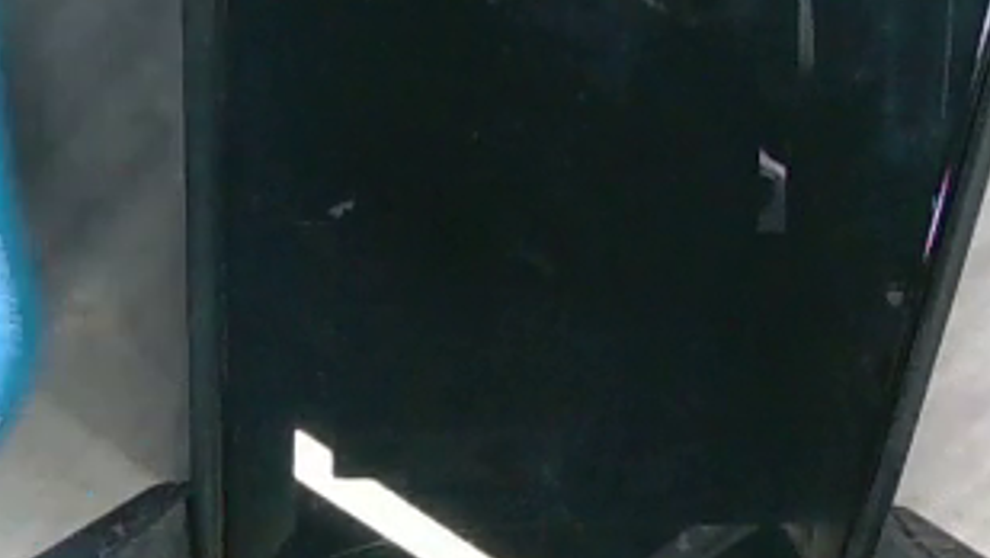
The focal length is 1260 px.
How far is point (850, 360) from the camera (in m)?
0.13
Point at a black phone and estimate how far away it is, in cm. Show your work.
Pixel: (581, 197)
Edge pixels: (190, 258), (965, 258)
Span in pixels = 965 - 190 = 775 px
True span ≈ 7.7 cm
Depth = focal length × true span / span in pixels = 1260 × 7.7 / 775 = 12.5 cm
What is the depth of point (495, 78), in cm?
11.5
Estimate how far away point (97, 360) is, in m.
0.14
